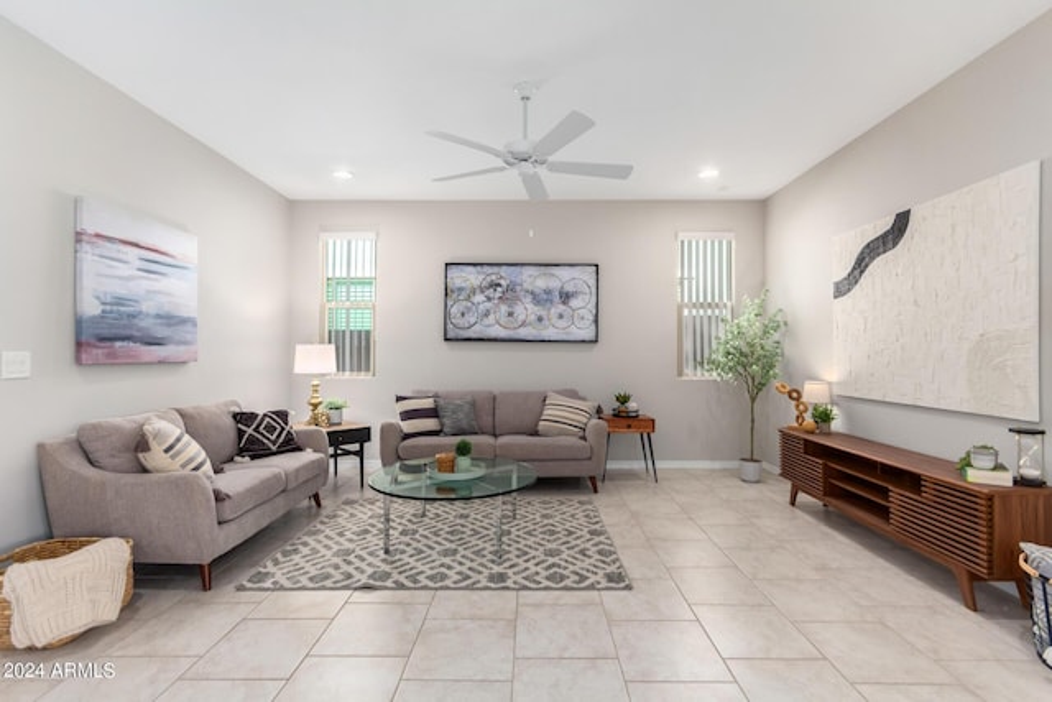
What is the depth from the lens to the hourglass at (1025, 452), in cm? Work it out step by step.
Edges: (1027, 426), (1027, 485)
Real span parallel to the image plane ≈ 29.7 cm
Span in pixels = 485 − 426 = 59 px
Focal length ≈ 490 px
Distance from the camera = focal length × real span / span in pixels = 490 × 29.7 / 59 = 246.7 cm
